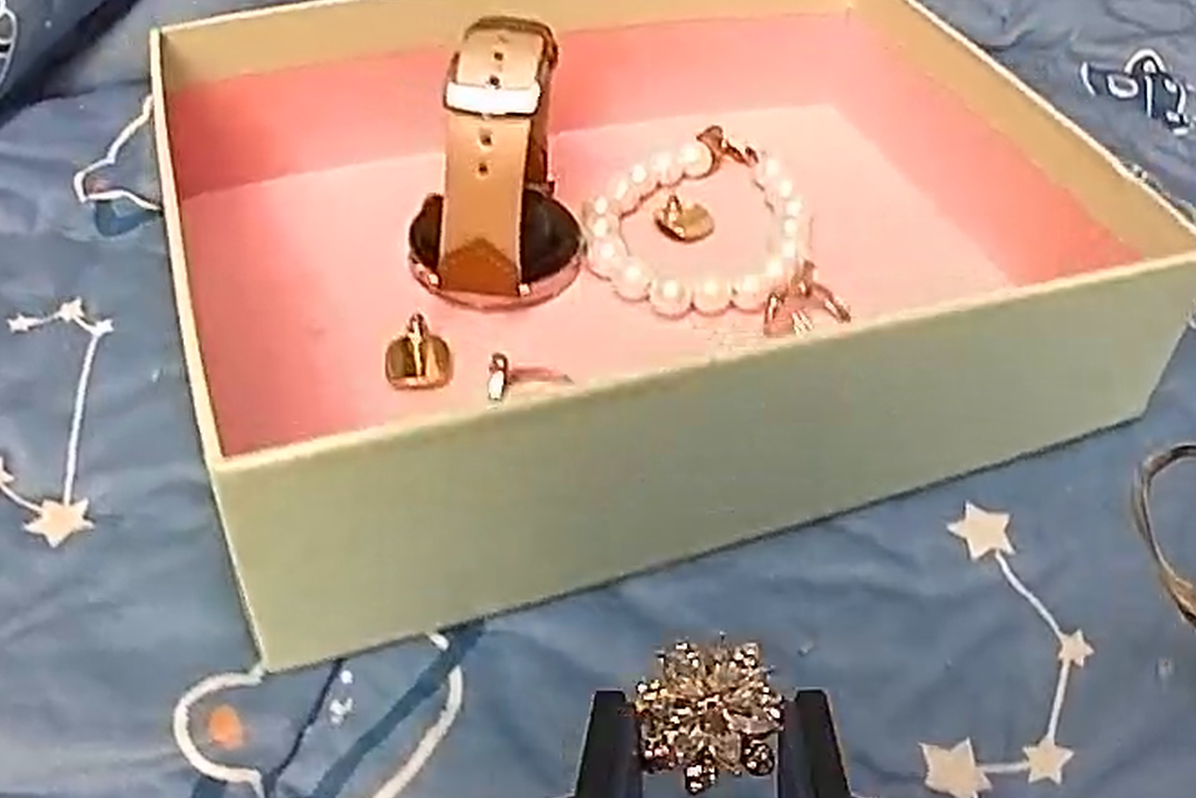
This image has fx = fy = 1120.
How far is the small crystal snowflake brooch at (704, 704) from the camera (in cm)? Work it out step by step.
Physical span ≈ 1.7 cm
Edges: (685, 641), (728, 777)
Span in pixels = √((728 − 685)² + (777 − 641)²) = 143 px
Depth = focal length × physical span ÷ span in pixels = 1120 × 1.7 ÷ 143 = 13.3 cm
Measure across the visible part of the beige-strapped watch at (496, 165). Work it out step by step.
Physical span ≈ 6.0 cm
Edges: (496, 17), (496, 302)
Span in pixels = 302 − 17 = 285 px
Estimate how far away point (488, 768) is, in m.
0.163
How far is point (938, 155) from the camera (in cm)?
29.2
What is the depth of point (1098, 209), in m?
0.242
